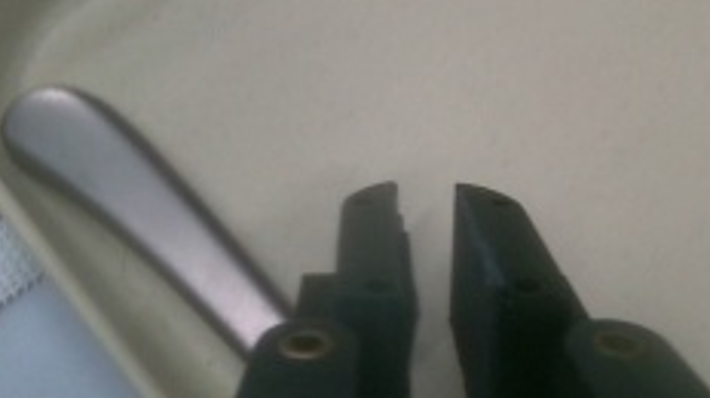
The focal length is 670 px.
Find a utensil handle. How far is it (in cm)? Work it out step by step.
Location: (127, 191)
Edges: (123, 237), (176, 177)
Size in the image = sqrt((176 - 123)^2 + (237 - 177)^2) = 80 px
True size: about 1.4 cm
Depth = focal length * true size / size in the image = 670 * 1.4 / 80 = 11.7 cm
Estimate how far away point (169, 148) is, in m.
0.129
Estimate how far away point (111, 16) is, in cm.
13.8
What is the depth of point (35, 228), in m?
0.111
